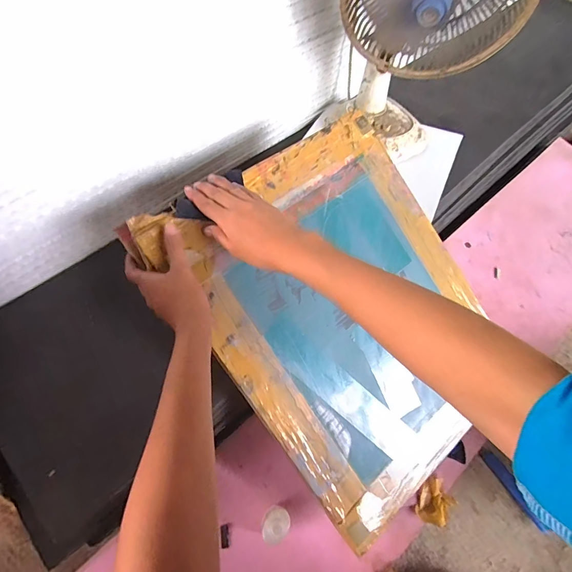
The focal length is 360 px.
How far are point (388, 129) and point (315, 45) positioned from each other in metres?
0.177

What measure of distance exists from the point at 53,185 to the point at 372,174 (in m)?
0.408

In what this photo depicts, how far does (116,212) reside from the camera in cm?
51.5

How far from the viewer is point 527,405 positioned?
20.5cm

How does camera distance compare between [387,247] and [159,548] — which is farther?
[387,247]

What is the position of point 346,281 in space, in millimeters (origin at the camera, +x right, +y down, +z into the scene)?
(49, -4, 295)

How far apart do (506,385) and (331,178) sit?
0.344 meters

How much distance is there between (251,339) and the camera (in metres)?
0.421

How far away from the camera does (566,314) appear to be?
0.694 m

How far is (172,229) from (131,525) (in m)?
0.263

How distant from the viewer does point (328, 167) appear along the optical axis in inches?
19.03

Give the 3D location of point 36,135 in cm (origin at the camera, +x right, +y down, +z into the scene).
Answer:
(-27.0, -16.4, 39.3)

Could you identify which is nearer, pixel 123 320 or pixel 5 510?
pixel 5 510

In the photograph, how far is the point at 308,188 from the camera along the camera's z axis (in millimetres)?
468

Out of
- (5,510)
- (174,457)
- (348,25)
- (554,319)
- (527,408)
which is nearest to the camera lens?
(527,408)

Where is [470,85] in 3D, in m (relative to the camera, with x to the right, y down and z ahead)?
(0.385, -0.419, 0.758)

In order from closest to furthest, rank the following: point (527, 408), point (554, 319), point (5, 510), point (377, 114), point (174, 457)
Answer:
1. point (527, 408)
2. point (174, 457)
3. point (5, 510)
4. point (377, 114)
5. point (554, 319)

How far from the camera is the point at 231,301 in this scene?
0.419 meters

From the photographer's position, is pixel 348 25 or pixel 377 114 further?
pixel 377 114

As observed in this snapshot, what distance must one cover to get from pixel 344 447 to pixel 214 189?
1.123ft

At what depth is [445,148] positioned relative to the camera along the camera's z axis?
667mm

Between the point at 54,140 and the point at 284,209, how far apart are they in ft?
0.890

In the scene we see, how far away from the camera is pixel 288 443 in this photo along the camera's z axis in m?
0.422
